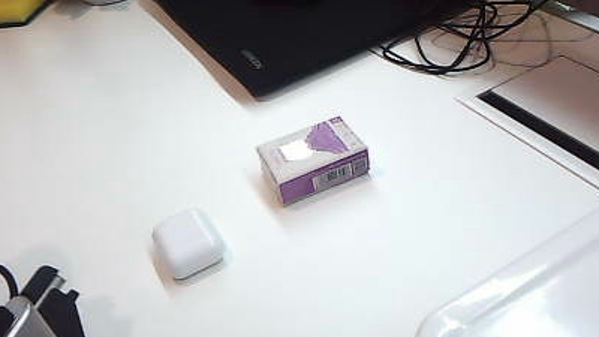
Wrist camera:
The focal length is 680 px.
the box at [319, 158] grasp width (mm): 53
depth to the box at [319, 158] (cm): 51.4
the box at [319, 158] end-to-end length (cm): 7.7
